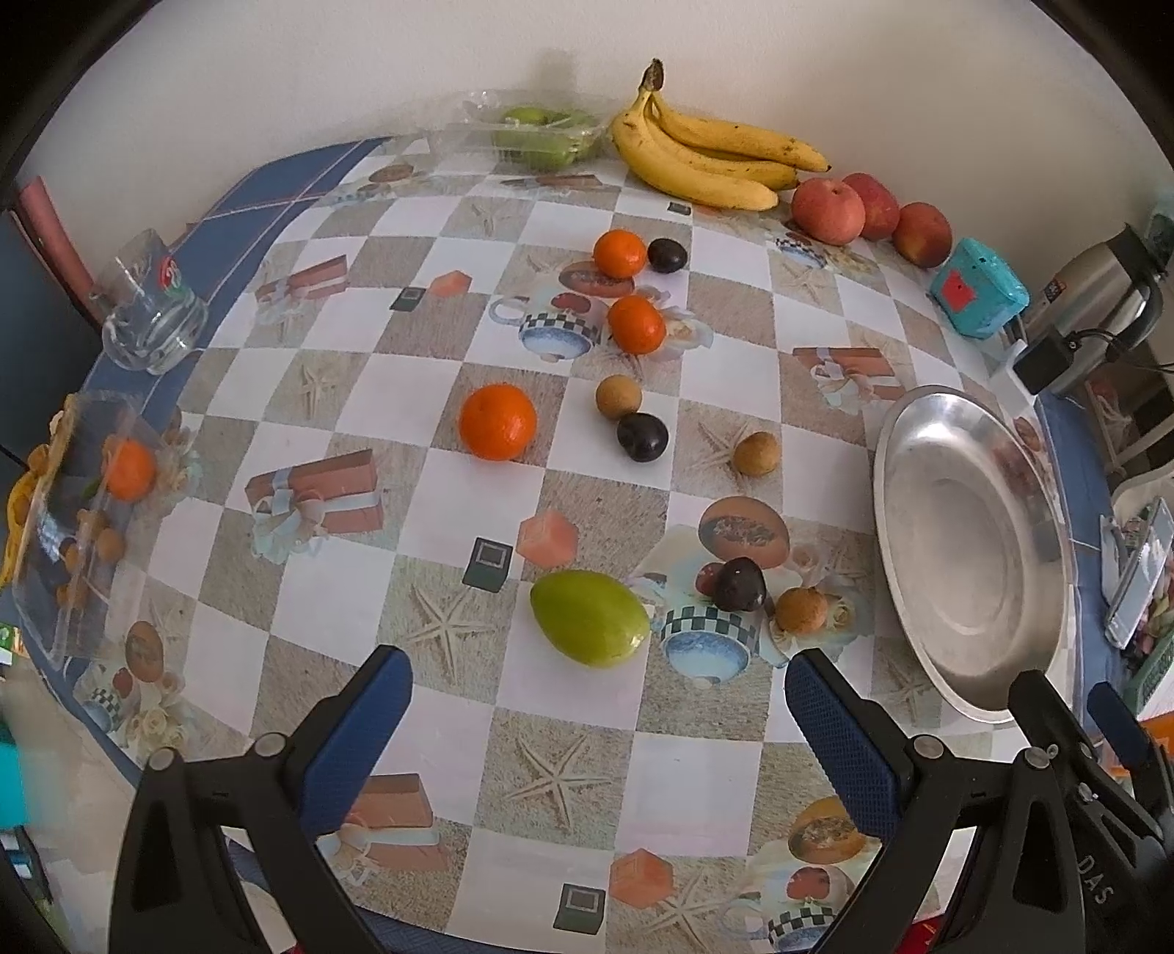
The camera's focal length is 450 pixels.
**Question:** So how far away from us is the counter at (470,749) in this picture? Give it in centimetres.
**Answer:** 18.6 cm

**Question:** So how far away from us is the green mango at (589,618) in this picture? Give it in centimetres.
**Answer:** 18.2 cm

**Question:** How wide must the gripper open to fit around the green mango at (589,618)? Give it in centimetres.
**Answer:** 5.0 cm

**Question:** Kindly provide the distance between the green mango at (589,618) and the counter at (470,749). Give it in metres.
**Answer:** 0.088 m

